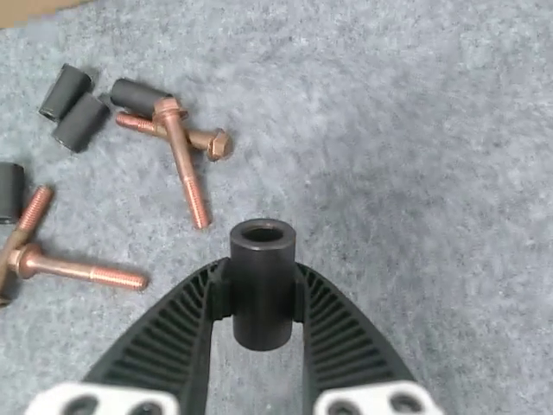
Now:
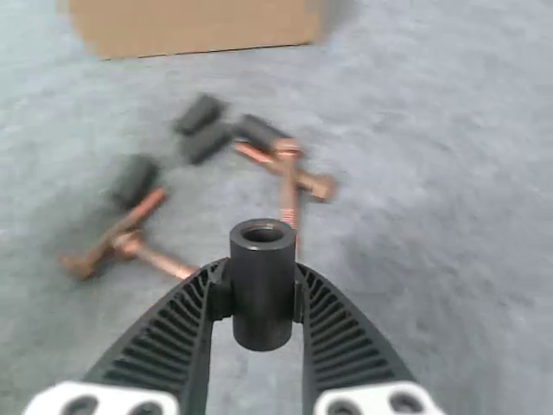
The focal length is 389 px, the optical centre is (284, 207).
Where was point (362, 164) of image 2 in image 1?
[255, 105]
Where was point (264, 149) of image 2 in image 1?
[147, 114]
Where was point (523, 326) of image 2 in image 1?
[437, 232]
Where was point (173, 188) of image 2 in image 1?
[61, 184]
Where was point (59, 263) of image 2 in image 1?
out of view
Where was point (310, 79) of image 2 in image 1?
[179, 17]
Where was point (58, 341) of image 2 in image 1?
out of view
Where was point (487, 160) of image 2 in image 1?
[381, 68]
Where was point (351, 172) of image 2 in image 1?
[245, 117]
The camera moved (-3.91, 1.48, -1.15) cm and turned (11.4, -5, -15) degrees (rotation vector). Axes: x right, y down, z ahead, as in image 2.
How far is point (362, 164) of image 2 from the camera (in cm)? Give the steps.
Same point in image 1: (255, 105)
Lens distortion: small
Corrected for the turn = (255, 105) rotated by (-11.4, 5, 15) degrees = (306, 184)
Parallax in x = 306 - 362 = -56 px
Pixels from centre = 306 - 284 = 22 px
Depth = (focal length * move right - pixels from centre * move ahead) / parallax = (389 * (-3.91) - 22 * (-1.15)) / (-56) = (-1520.99 - (-25.3)) / (-56) = -1495.69 / (-56) = 26.7 cm
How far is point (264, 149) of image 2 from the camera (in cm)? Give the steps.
Same point in image 1: (147, 114)
Lens distortion: small
Corrected for the turn = (147, 114) rotated by (-11.4, 5, 15) degrees = (205, 168)
Parallax in x = 205 - 264 = -59 px
Pixels from centre = 205 - 284 = -79 px
Depth = (focal length * move right - pixels from centre * move ahead) / parallax = (389 * (-3.91) - (-79) * (-1.15)) / (-59) = (-1520.99 - 90.85) / (-59) = -1611.84 / (-59) = 27.3 cm
